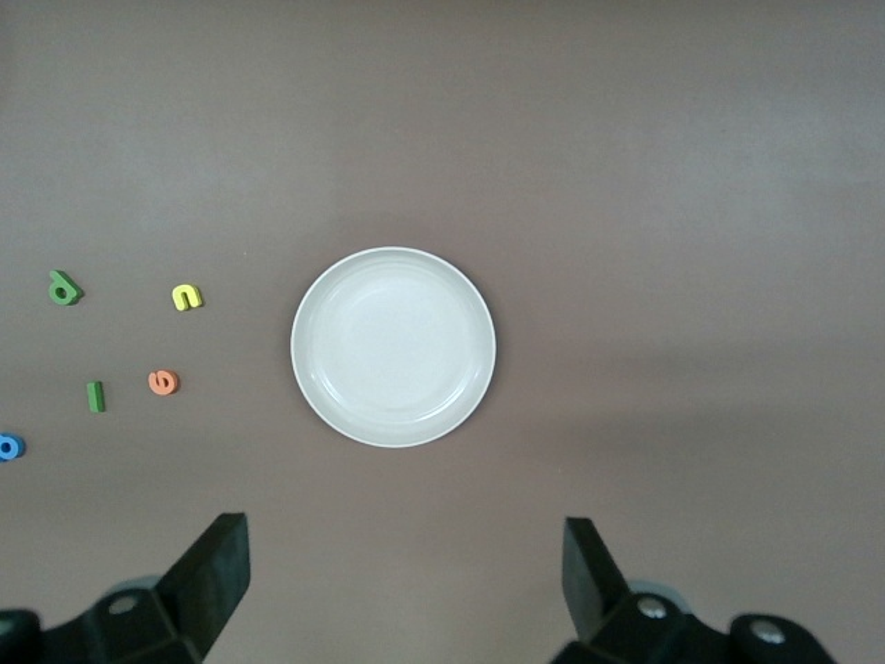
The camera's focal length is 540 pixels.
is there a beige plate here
Yes
